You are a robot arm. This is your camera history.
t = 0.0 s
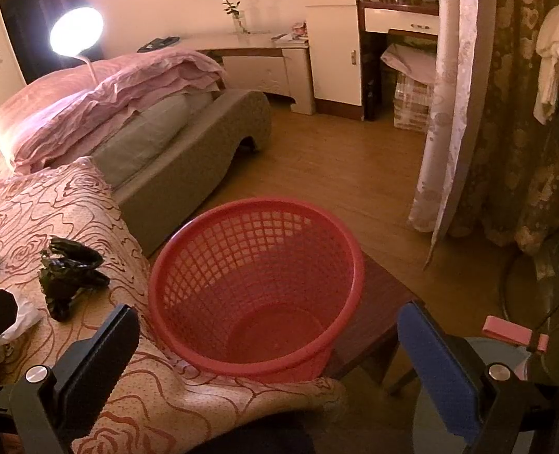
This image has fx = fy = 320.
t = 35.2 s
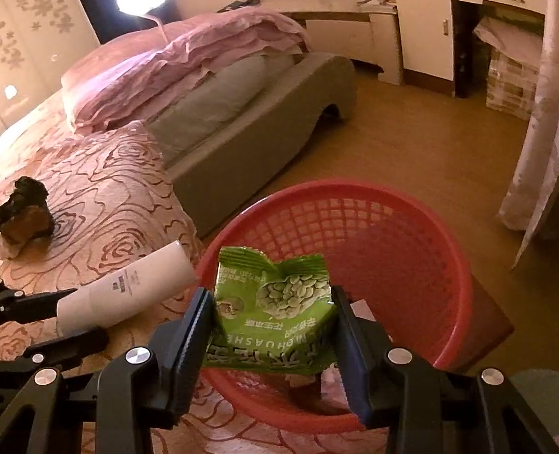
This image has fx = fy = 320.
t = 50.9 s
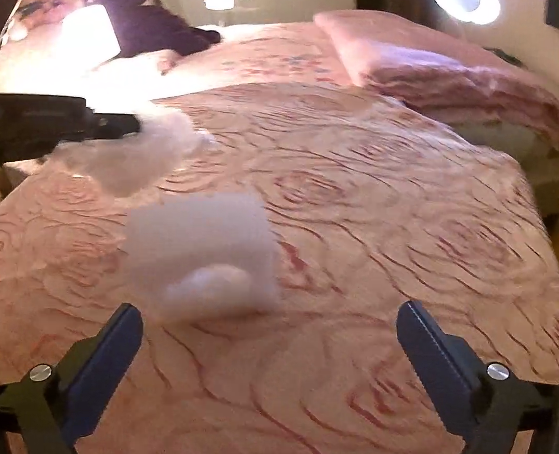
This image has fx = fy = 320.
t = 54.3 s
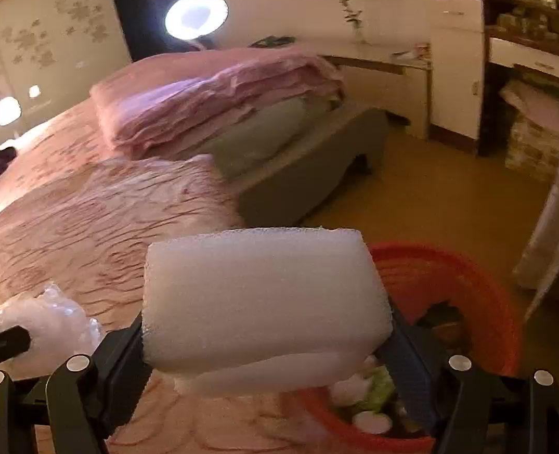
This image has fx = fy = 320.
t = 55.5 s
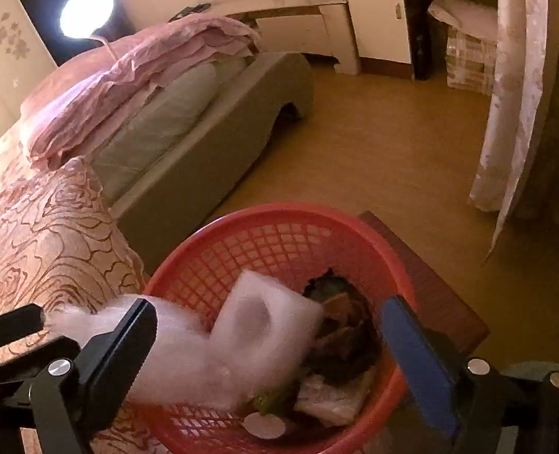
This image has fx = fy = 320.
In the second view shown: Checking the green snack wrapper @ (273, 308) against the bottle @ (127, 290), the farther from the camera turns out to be the bottle.
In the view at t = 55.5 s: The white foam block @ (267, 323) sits 23.9 cm from the camera.
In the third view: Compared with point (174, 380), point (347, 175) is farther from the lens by 14.0 cm.
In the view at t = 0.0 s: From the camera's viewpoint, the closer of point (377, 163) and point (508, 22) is point (508, 22).
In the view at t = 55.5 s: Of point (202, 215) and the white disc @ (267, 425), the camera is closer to the white disc @ (267, 425).
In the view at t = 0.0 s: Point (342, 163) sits 134.1 cm from the camera.
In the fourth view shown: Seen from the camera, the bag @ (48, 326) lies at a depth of 16.8 cm.
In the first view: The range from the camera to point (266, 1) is 174.7 cm.
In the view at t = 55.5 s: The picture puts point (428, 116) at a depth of 111.4 cm.
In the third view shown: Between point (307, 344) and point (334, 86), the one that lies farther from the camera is point (334, 86).
